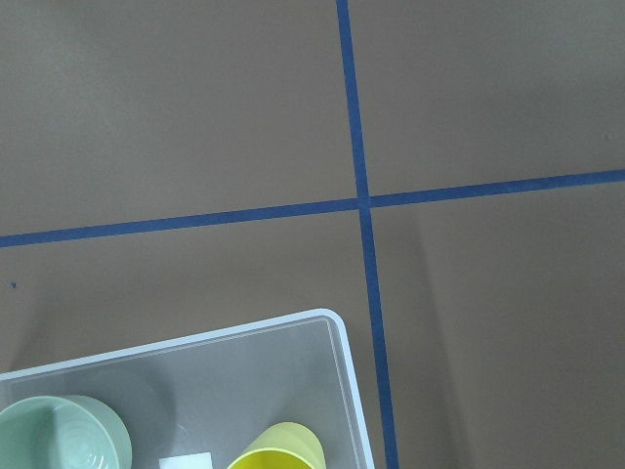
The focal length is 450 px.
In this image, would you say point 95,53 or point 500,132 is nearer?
point 500,132

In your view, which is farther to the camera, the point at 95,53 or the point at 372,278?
the point at 95,53

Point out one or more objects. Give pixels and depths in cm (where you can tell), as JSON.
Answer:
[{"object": "box", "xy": [337, 337]}, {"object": "cup", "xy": [278, 450]}, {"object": "bowl", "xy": [59, 434], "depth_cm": 39.0}]

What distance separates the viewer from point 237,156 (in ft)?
1.306

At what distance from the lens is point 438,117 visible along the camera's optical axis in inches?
15.23

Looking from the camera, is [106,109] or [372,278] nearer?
[372,278]

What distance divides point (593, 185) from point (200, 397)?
14.61 inches

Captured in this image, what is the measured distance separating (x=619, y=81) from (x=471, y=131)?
0.423ft

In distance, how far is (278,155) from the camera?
395 mm

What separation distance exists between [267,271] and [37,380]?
0.224 m

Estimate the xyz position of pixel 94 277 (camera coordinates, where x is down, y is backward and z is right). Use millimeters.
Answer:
(35, -400, -193)

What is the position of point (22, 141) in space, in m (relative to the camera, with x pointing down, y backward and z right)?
(-0.088, -0.414, -0.265)

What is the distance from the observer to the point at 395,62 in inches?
15.48

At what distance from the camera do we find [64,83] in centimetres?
41.5

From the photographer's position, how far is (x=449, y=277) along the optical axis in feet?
1.235

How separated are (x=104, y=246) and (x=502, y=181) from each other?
13.65 inches

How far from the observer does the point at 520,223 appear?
375 millimetres

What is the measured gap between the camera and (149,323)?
0.394 meters
